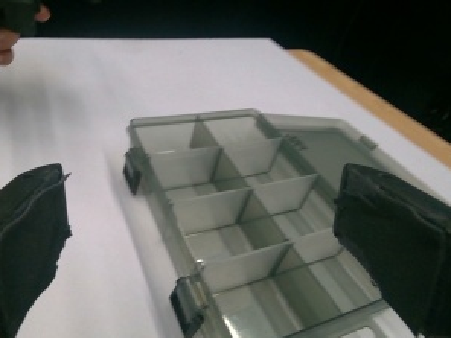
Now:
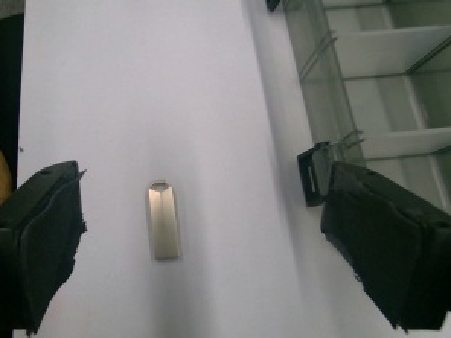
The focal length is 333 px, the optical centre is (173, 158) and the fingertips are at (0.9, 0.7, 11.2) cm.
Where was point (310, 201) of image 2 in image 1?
[186, 332]
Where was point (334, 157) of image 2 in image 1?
[190, 289]
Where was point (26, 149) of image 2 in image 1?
out of view
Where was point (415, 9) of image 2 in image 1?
[226, 183]
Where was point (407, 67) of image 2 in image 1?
[234, 219]
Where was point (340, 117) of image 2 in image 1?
[186, 256]
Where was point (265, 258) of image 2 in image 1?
out of view
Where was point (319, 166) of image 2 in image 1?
[182, 300]
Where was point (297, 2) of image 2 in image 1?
[150, 186]
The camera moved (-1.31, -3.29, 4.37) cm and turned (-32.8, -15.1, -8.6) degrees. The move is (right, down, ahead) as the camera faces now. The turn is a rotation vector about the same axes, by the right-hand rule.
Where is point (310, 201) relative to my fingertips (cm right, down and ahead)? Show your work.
In image 1: (186, 332)
Lens distortion: small
With the camera's turn undone = (186, 332) rotated by (32.8, 15.1, 8.6) degrees = (261, 136)
Disparity in y = 136 - 201 = -65 px
Pixels from centre = 136 - 158 = -22 px
Depth = (focal length × move down - pixels from centre × move ahead) / disparity = (333 × (-3.29) - (-22) × 4.37) / (-65) = (-1095.57 - (-96.14)) / (-65) = -999.43 / (-65) = 15.4 cm
Right of the camera = (x - centre x) × depth / focal length = (310 - 173) × 15.4 / 333 = 6.3 cm
Down from the camera = (y - centre y) × depth / focal length = (201 - 158) × 15.4 / 333 = 2.0 cm
From the fingertips = (right, down, depth) - fingertips = (6.3, 2.0, 15.4) - (0.9, 0.7, 11.2) = (5.4, 1.3, 4.2) cm
Between the fingers? no
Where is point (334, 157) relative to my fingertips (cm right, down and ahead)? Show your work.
In image 1: (190, 289)
Lens distortion: small
With the camera's turn undone = (190, 289) rotated by (32.8, 15.1, 8.6) degrees = (274, 100)
Disparity in x = 274 - 334 = -60 px
Pixels from centre = 274 - 173 = 101 px
Depth = (focal length × move right - pixels from centre × move ahead) / disparity = (333 × (-1.31) - 101 × 4.37) / (-60) = (-436.23 - 441.37) / (-60) = -877.6 / (-60) = 14.6 cm
Right of the camera = (x - centre x) × depth / focal length = (334 - 173) × 14.6 / 333 = 7.1 cm
Down from the camera = (y - centre y) × depth / focal length = (157 - 158) × 14.6 / 333 = 0.0 cm
From the fingertips = (right, down, depth) - fingertips = (7.1, 0.0, 14.6) - (0.9, 0.7, 11.2) = (6.2, -0.7, 3.4) cm
Between the fingers? no
